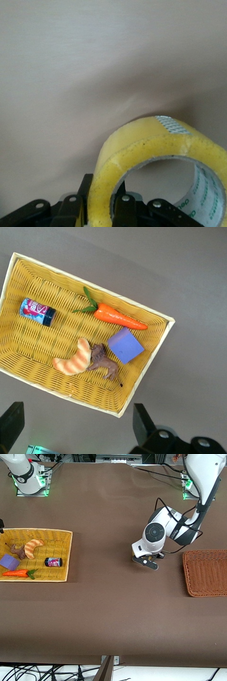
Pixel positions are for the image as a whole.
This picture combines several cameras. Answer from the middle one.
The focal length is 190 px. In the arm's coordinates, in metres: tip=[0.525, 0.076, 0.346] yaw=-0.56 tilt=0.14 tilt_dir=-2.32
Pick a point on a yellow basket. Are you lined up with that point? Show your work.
Yellow basket: at (10, 319)
Where the gripper would land: (90, 330)
Error right in the picture ≈ -0.206 m
Error up in the picture ≈ 0.031 m
Picture right, in the arm's axes = (cos(yaw), sin(yaw)) = (cos(-0.56), sin(-0.56)) = (0.847, -0.531)
Picture up, in the arm's axes = (-sin(yaw), cos(yaw)) = (0.531, 0.847)
Move = error right · picture right + error up · picture up = -0.206 · (0.847, -0.531) + 0.031 · (0.531, 0.847) = (-0.158, 0.136) m
Target = tip + move = (0.525, 0.076) + (-0.158, 0.136) = (0.367, 0.212) m
Distance to move = √((-0.158)² + 0.136²) = 0.208 m
Lined up (within 0.02 m)? 0.208 ≥ 0.02, so no
